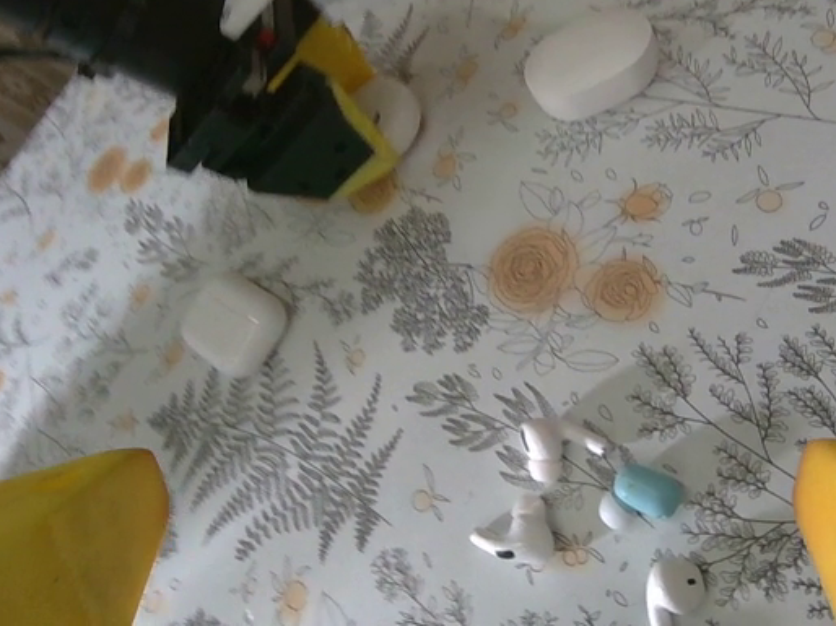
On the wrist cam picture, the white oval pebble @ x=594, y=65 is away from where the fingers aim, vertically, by 2 cm up.
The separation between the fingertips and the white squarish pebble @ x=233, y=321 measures 25 cm.
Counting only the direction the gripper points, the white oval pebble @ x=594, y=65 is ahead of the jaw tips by 21 cm.
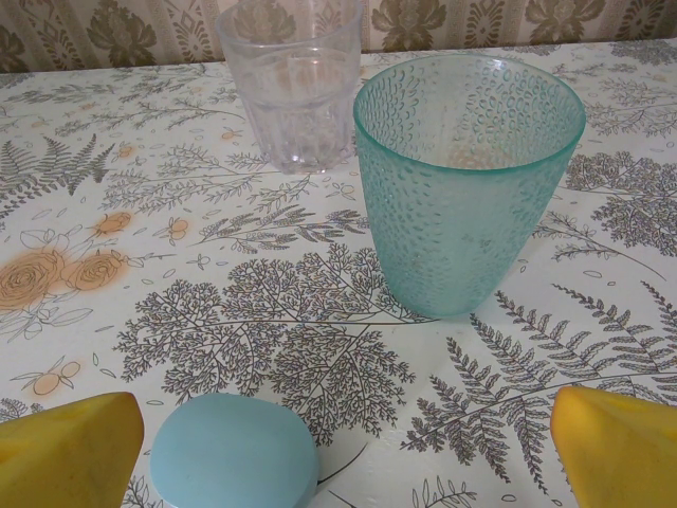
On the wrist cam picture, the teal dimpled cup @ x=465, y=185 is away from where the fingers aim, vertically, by 4 cm up.
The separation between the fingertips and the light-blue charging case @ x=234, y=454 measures 7 cm.
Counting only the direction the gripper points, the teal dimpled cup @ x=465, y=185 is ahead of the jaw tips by 5 cm.
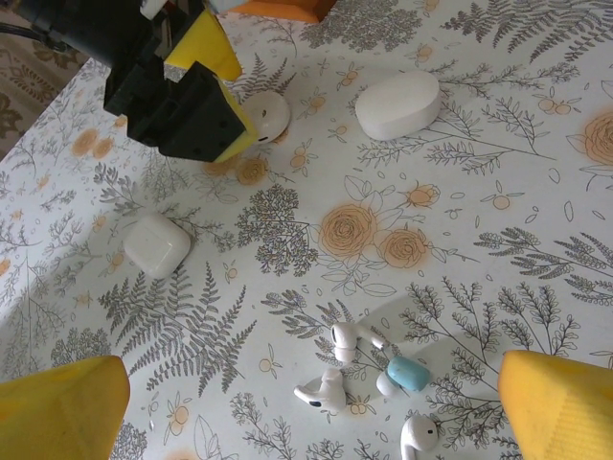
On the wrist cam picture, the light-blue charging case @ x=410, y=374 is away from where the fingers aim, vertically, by 8 cm down.
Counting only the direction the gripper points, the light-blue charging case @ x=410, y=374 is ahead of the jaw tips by 7 cm.
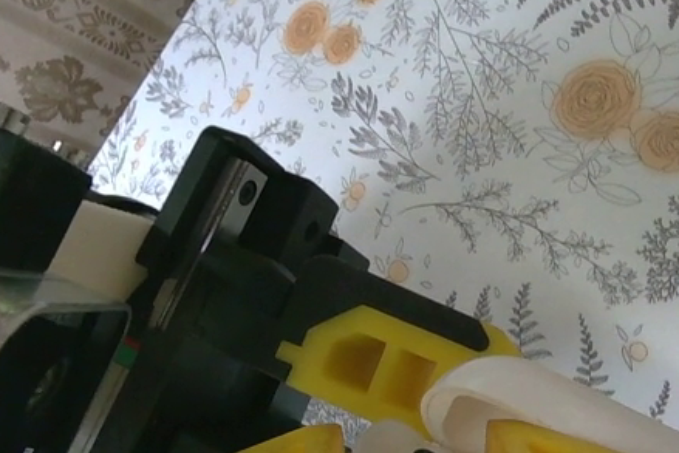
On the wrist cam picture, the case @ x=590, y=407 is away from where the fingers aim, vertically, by 1 cm up.
